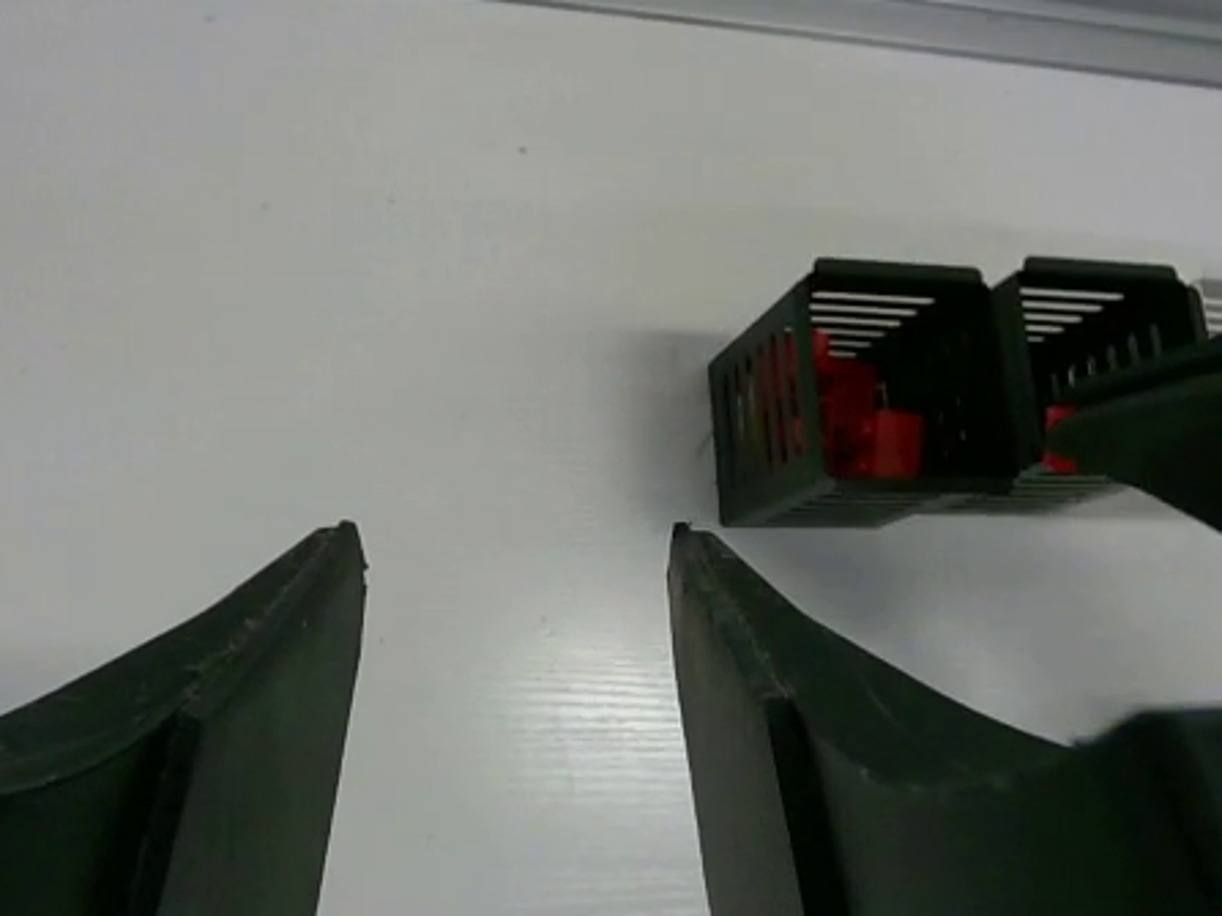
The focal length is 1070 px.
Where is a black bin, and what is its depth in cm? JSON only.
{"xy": [917, 321], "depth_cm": 43.2}
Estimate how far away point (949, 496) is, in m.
0.391
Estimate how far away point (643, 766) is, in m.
0.430
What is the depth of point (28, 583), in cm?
40.2
